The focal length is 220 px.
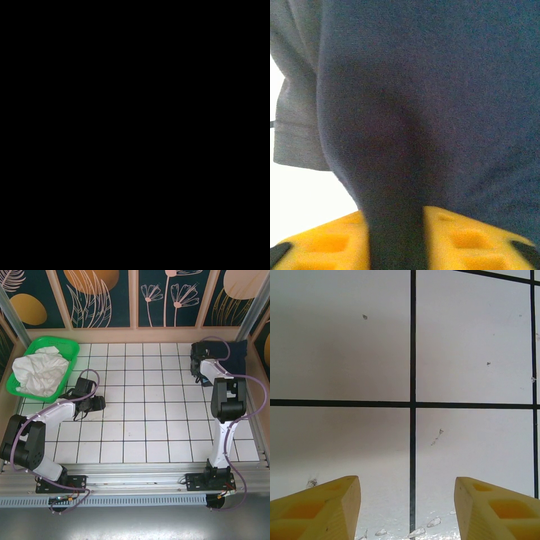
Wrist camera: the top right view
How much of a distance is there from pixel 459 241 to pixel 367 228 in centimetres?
3.0

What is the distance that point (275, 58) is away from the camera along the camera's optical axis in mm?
112

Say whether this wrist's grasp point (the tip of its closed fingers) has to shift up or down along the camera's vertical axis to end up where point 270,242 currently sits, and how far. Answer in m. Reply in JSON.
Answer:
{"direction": "down", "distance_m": 0.025}

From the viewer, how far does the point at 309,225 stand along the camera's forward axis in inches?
5.03

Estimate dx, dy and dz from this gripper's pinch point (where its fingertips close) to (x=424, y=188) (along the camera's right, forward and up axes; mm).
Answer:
(11, 0, 13)

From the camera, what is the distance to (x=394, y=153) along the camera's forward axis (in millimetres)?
87

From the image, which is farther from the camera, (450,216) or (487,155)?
(487,155)

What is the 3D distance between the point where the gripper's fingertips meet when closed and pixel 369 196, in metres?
0.024

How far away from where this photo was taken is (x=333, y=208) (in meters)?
0.133

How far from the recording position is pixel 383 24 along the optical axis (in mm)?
93

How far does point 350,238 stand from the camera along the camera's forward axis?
6.5cm

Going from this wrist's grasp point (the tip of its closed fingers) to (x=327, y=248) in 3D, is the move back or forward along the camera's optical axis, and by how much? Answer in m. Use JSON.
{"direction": "back", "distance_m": 0.022}

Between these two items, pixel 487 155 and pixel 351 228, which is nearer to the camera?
pixel 351 228

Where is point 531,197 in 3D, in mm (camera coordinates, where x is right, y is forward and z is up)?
(61, 109, -30)

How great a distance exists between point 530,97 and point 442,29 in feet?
0.173

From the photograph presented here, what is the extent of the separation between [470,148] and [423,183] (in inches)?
1.10

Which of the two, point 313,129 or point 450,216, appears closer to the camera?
point 450,216

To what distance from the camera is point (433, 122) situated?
0.099m

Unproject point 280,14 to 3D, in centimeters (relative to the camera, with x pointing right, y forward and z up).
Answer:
(-6.3, 10.8, 6.1)

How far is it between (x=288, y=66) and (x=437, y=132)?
0.081 m

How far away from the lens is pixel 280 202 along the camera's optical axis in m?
0.123

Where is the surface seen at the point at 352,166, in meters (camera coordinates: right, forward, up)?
(-0.019, 0.079, -0.011)

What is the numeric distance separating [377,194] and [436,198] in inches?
1.24

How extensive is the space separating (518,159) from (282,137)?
122mm

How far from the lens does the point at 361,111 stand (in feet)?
0.286
